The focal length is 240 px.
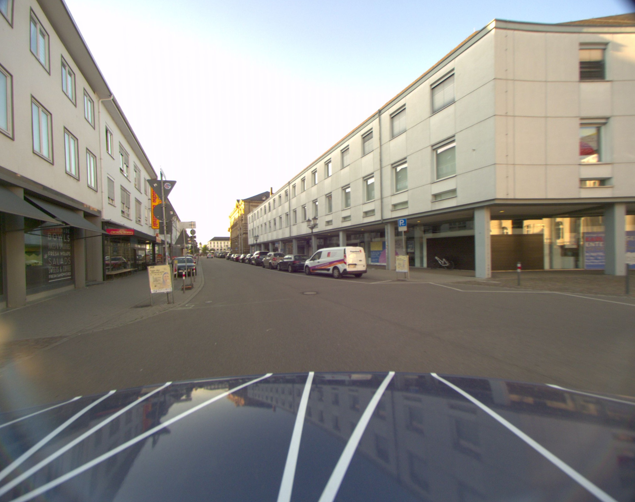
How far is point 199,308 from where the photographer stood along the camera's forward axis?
23.7 ft

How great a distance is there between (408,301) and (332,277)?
748 centimetres

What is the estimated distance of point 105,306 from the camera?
796 cm

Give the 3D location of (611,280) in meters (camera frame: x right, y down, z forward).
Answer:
(13.59, 1.37, 11.31)

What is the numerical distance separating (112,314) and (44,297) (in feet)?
16.8

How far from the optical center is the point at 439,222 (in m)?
16.5

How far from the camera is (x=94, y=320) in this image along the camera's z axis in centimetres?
630

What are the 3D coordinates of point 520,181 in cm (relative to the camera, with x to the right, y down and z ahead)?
(916, -311, 1099)

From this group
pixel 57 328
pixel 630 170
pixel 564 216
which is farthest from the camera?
pixel 564 216

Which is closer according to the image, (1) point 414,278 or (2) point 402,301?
(2) point 402,301

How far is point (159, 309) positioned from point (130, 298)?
3120 millimetres

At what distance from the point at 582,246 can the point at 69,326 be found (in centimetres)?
2360

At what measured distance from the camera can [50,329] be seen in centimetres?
549

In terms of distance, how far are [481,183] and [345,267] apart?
7518 mm

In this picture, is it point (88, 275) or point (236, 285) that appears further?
point (88, 275)

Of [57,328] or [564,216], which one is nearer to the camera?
[57,328]

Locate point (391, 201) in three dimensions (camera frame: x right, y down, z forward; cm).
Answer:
(508, -342, 1659)

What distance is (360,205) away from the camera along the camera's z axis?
19.6 meters

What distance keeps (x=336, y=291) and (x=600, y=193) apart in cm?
1314

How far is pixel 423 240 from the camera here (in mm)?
18281

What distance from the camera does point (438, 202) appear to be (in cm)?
1330

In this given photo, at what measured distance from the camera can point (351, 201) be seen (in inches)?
818

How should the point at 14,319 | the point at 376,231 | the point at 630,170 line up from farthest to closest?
the point at 376,231, the point at 630,170, the point at 14,319
